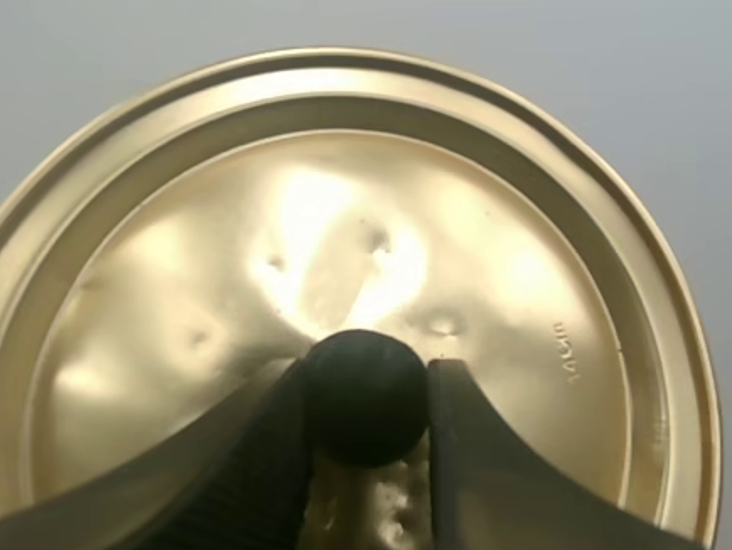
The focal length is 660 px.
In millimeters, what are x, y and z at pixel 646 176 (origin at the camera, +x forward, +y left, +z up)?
(354, -159, 56)

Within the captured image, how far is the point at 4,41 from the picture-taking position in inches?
14.06

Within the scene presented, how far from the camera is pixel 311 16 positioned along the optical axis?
0.352m

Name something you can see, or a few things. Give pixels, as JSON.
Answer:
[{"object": "gold metal lid", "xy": [311, 258]}]

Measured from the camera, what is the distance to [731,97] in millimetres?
349

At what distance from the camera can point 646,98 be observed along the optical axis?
0.350 meters

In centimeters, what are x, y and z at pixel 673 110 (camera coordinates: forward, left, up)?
(35.1, -17.5, 9.3)

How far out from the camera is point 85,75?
358 millimetres

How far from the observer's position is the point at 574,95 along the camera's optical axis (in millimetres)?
351

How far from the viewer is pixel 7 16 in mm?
356

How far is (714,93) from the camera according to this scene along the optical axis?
1.145 ft
